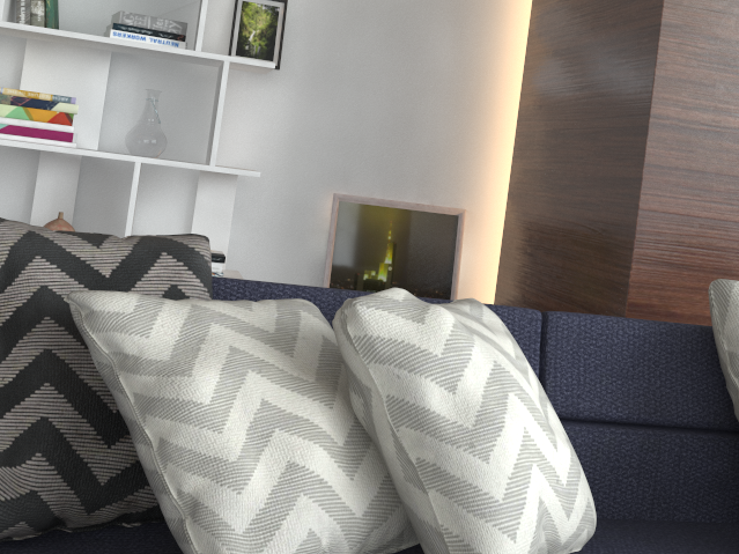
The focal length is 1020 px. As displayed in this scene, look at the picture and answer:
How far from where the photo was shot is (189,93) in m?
3.55

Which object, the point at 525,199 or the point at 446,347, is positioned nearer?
the point at 446,347

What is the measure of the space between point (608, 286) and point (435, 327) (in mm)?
1628

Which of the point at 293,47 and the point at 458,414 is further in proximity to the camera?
the point at 293,47

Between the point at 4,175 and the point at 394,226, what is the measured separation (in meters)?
1.35

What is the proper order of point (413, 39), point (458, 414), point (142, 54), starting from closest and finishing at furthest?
point (458, 414) < point (142, 54) < point (413, 39)

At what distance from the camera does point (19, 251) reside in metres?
1.29

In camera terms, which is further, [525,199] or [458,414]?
[525,199]

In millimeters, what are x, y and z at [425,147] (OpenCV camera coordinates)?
(204, -476, 3743)

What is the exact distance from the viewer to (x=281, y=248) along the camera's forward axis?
368 cm

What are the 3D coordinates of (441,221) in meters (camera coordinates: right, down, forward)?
(0.27, -0.21, 3.78)

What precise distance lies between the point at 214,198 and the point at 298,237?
0.33m

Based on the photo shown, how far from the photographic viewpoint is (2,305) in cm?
126

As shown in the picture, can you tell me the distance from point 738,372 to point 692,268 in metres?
1.22

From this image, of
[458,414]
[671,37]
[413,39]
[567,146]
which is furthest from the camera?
[413,39]

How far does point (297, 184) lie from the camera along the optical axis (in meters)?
3.67

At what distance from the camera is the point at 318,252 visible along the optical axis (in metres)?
3.71

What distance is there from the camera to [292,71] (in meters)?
3.61

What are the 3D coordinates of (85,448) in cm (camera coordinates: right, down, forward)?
(-34, 20, 127)

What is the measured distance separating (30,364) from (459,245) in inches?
104

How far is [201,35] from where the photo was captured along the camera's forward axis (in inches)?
127

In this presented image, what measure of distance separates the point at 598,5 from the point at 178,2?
1451mm

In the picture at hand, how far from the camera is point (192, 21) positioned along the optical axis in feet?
11.5
